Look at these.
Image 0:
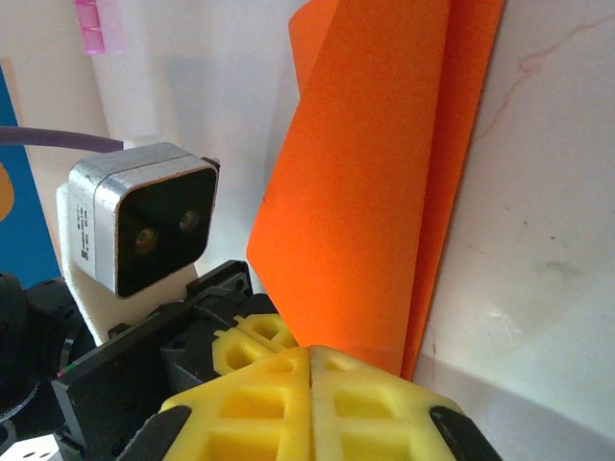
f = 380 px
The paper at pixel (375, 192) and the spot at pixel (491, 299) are 38 mm apart.
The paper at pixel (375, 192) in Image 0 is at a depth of 98 mm.
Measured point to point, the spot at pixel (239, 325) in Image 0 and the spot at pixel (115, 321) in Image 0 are 49 mm apart.
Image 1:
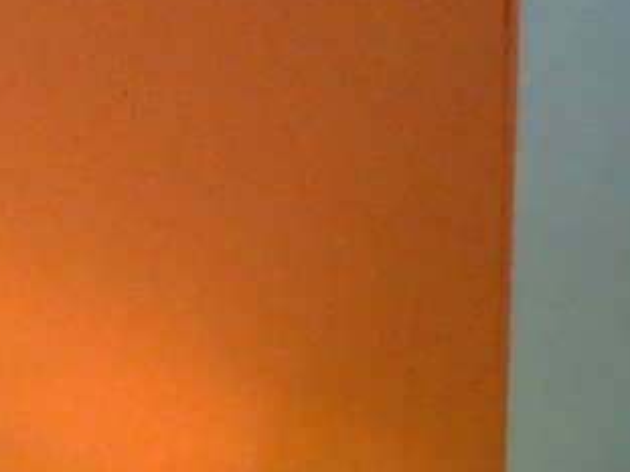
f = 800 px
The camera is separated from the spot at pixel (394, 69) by 64 mm.
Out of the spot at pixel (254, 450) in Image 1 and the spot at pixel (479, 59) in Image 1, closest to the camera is the spot at pixel (479, 59) in Image 1.
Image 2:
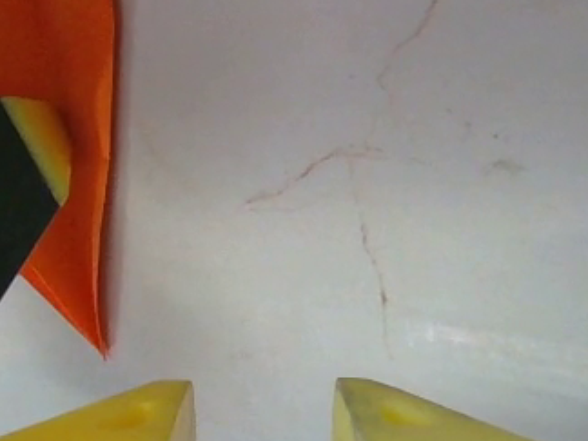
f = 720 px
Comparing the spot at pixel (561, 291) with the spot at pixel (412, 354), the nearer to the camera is the spot at pixel (561, 291).
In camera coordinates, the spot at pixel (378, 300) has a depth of 170 mm.
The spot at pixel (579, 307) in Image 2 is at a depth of 139 mm.
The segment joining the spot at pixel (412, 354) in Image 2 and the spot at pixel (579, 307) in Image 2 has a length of 42 mm.
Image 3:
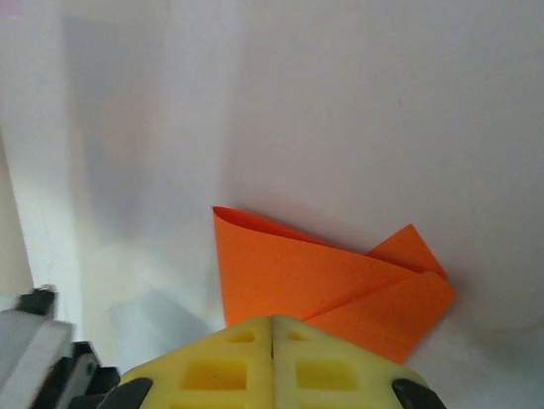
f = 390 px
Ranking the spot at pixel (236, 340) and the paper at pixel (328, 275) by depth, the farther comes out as the paper at pixel (328, 275).
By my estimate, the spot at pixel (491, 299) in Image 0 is 89 mm from the camera.
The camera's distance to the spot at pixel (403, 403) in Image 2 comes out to 86 mm.
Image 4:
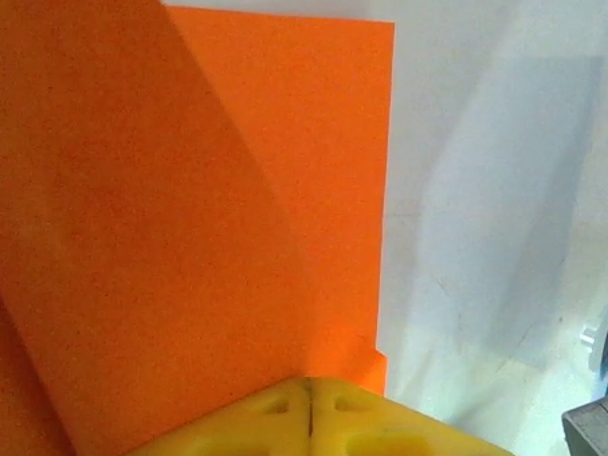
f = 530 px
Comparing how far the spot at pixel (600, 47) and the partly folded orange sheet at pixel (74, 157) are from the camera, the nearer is the partly folded orange sheet at pixel (74, 157).
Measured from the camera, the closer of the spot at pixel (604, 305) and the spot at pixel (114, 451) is the spot at pixel (114, 451).
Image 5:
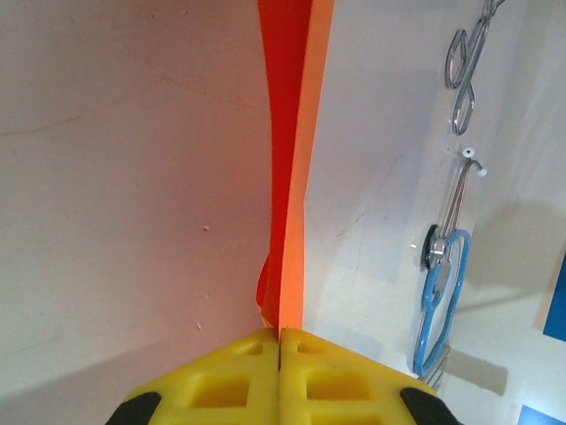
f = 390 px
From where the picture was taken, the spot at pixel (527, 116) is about 634 mm away.
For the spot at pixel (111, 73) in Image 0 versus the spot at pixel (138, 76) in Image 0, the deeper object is the spot at pixel (111, 73) in Image 0.
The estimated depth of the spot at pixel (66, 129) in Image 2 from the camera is 219 mm.
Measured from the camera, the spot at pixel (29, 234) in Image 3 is 573 mm away.
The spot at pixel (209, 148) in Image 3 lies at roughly 155 mm from the camera.
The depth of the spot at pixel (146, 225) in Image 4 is 64 mm.
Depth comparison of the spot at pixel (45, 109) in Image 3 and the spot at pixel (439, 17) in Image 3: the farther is the spot at pixel (45, 109) in Image 3.
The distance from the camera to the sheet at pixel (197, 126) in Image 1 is 80 mm.
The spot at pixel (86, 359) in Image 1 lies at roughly 105 mm from the camera.
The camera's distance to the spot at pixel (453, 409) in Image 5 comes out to 714 mm.
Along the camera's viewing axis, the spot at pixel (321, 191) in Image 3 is 115 mm out.
